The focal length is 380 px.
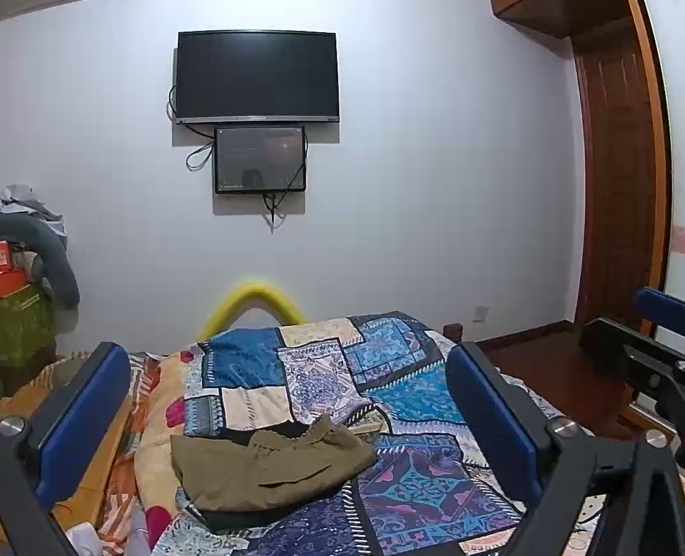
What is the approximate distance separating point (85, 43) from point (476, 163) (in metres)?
2.113

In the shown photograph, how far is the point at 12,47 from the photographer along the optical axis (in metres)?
1.078

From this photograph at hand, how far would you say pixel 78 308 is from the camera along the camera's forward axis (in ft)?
4.889

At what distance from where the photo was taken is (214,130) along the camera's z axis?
1465 millimetres

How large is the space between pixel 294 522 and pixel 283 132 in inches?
57.54

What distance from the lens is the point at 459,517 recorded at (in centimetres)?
40.4

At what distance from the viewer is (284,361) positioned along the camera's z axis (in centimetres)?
93.3

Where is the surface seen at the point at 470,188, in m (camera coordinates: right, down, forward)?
(0.707, -0.468, 1.957)

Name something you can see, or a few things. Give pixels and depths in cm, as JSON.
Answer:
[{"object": "bed", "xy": [410, 519], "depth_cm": 40.6}, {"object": "olive pants", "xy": [267, 464], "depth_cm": 56.8}]

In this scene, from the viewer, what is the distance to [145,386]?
0.916 m

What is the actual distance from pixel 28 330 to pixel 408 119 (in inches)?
78.89

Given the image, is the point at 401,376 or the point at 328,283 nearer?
the point at 401,376

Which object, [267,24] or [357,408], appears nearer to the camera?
[357,408]

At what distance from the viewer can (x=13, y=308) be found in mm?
1058

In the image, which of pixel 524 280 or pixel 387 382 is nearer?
pixel 387 382

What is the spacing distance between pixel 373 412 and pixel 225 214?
1203mm

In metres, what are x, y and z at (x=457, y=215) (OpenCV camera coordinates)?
(0.622, -0.320, 1.964)

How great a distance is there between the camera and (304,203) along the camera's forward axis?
1.705 m
